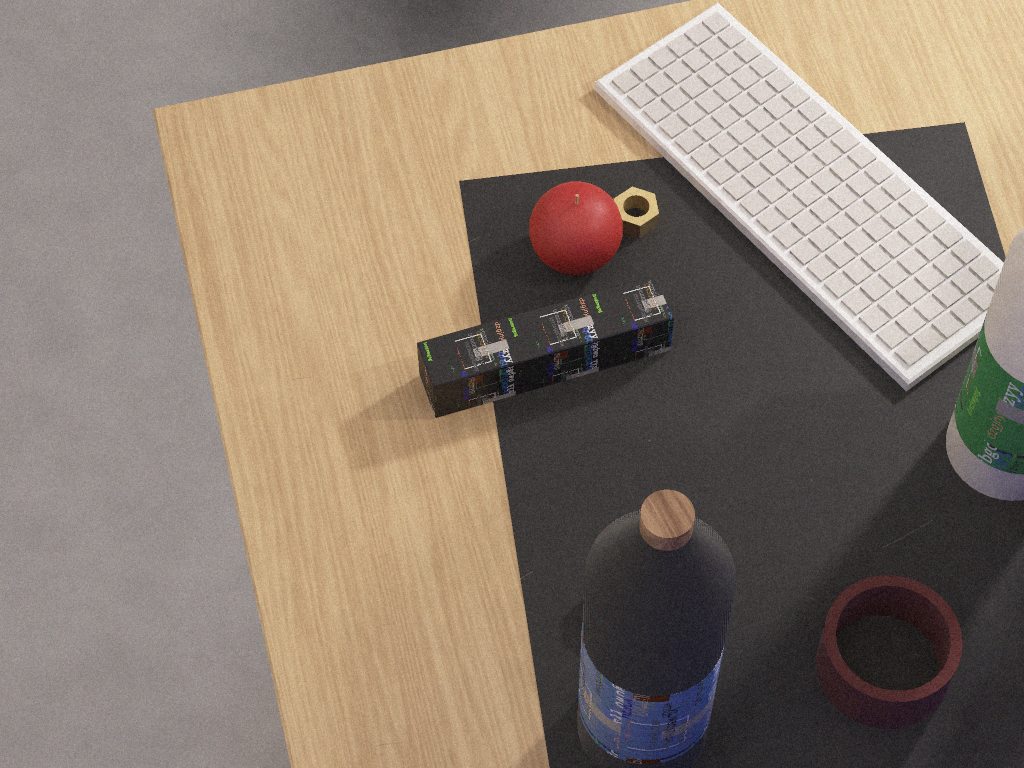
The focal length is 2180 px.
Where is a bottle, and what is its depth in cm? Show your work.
Pixel: (652, 635)
Edges: (582, 626), (725, 633)
Apparent size = sqrt((725 - 582)^2 + (633 - 626)^2) = 143 px
Actual size ≈ 8.6 cm
Depth = focal length * actual size / apparent size = 2180 * 8.6 / 143 = 131.1 cm
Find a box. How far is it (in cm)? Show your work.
Pixel: (545, 346)
Edges: (422, 381), (669, 309)
Apparent size = sqrt((669 - 422)^2 + (381 - 309)^2) = 257 px
Actual size ≈ 18.7 cm
Depth = focal length * actual size / apparent size = 2180 * 18.7 / 257 = 158.6 cm
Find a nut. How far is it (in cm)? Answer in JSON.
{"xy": [642, 203], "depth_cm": 167.6}
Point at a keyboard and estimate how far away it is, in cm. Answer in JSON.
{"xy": [810, 193], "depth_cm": 166.9}
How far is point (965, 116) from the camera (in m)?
1.727
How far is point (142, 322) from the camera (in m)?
2.421
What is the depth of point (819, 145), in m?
1.695
